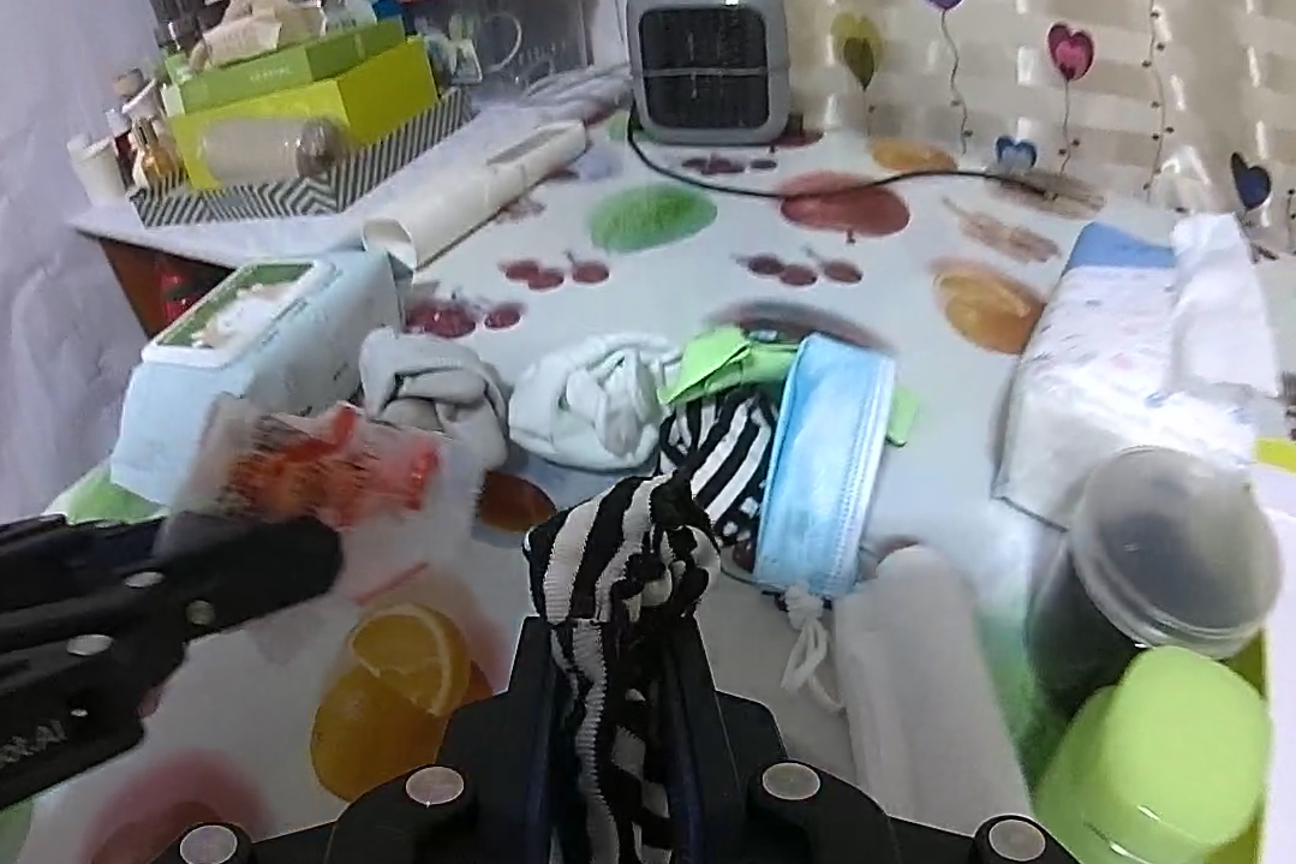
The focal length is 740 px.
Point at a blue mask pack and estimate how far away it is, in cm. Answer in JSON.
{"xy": [835, 405], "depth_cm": 22.7}
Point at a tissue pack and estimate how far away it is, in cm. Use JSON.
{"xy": [1122, 368], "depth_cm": 19.2}
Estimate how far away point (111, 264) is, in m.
0.941
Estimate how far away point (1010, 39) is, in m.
0.471
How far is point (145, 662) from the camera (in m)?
0.108
